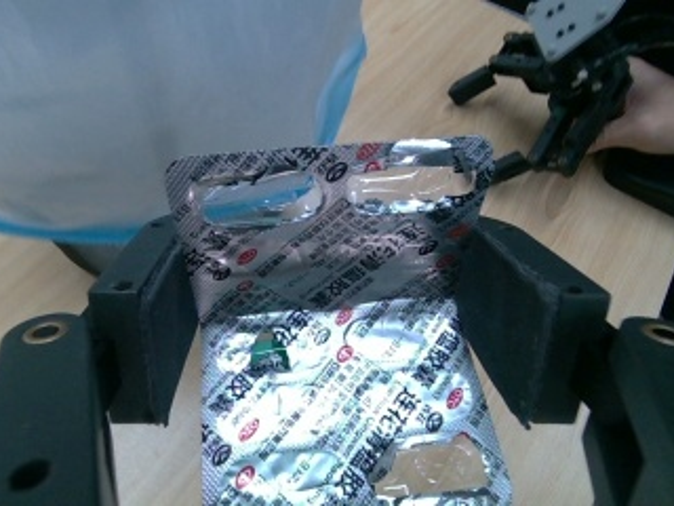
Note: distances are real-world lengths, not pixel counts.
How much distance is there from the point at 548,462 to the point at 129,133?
1.033 ft

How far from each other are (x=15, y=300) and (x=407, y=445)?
0.323 metres

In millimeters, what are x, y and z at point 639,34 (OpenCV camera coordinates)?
(212, -154, 339)

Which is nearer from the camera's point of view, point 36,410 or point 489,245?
point 36,410

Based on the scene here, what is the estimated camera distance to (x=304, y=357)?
10.0 cm

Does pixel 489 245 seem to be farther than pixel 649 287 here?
No

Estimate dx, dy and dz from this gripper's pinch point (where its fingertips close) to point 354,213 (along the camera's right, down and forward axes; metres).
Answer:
(0.003, -0.010, -0.013)

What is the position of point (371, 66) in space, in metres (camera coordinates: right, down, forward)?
(0.033, -0.185, 0.457)

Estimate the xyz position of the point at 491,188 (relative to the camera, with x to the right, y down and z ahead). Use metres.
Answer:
(0.133, -0.056, 0.409)

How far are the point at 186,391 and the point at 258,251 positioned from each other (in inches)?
9.14

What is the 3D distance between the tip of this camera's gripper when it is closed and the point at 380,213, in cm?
1.9

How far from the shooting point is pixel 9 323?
296mm

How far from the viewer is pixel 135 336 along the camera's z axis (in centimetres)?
7.7

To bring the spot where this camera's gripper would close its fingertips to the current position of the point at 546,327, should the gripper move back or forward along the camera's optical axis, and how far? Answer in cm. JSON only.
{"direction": "back", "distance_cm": 3.1}

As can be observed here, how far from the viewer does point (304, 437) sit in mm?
90

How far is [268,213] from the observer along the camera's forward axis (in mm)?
96

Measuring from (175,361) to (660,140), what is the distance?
0.410m

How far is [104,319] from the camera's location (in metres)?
0.076

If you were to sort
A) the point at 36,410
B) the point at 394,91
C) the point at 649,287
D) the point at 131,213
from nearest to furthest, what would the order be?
the point at 36,410
the point at 131,213
the point at 649,287
the point at 394,91

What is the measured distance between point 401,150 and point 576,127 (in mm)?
319

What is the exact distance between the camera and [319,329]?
105 millimetres

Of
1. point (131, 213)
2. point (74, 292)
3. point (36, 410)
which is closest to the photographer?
point (36, 410)

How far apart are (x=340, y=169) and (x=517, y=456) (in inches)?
11.18

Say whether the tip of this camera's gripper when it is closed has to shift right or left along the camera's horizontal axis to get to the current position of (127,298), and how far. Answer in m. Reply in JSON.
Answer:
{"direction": "left", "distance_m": 0.036}

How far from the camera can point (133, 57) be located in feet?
0.451

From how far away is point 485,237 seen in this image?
100 mm

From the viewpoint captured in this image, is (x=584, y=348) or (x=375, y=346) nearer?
(x=584, y=348)
